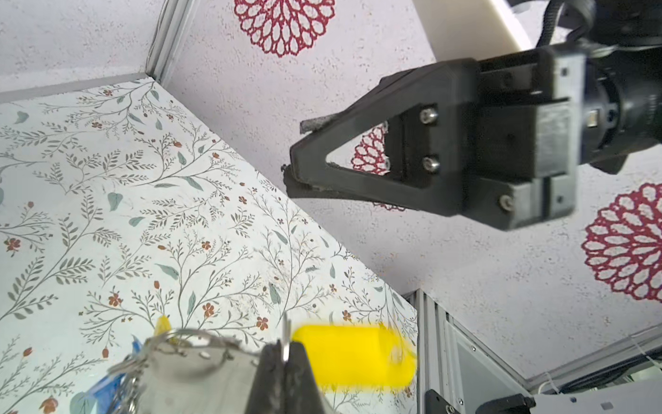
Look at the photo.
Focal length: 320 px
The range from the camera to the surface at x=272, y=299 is 0.46 meters.
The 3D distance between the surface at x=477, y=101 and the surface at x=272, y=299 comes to 0.38 meters.
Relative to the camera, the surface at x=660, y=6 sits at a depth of 0.16 meters.
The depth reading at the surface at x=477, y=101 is 0.15 meters.
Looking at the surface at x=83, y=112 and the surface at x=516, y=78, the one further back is the surface at x=83, y=112.
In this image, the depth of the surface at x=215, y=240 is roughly 0.46 meters.
